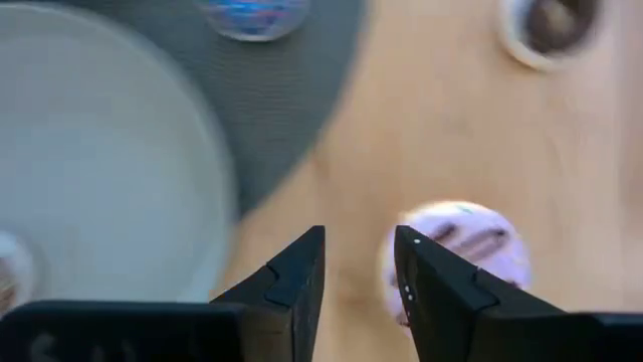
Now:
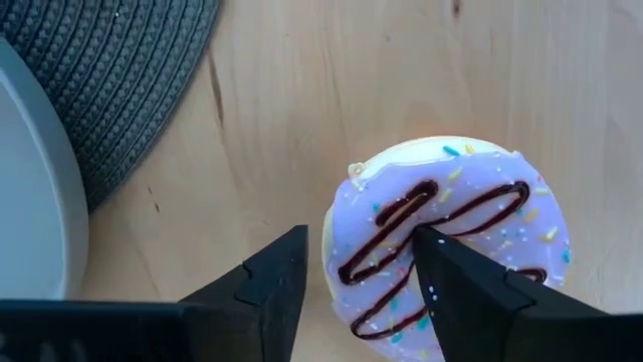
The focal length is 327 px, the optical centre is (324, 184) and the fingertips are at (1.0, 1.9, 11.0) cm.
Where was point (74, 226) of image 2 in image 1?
[232, 235]
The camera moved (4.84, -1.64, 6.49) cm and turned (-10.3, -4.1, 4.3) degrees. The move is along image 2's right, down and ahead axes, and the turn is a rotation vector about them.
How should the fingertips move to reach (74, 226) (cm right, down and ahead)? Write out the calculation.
Same point in image 1: (232, 235)
Lens distortion: small
Without the rotation = (232, 235) rotated by (10.3, 4.1, -4.3) degrees = (260, 181)
Shift in x = 260 - 74 = 186 px
Pixels from centre = 260 - 324 = -64 px
Depth = (focal length * move right - pixels from centre * move ahead) / shift = (327 * 4.84 - (-64) * 6.49) / 186 = (1582.68 - (-415.36)) / 186 = 1998.04 / 186 = 10.7 cm
Right of the camera = (x - centre x) * depth / focal length = (74 - 324) * 10.7 / 327 = -8.2 cm
Down from the camera = (y - centre y) * depth / focal length = (226 - 184) * 10.7 / 327 = 1.4 cm
From the fingertips = (right, down, depth) - fingertips = (-8.2, 1.4, 10.7) - (1.0, 1.9, 11.0) = (-9.2, -0.5, -0.3) cm
Would closing now pinch that exact spot? no
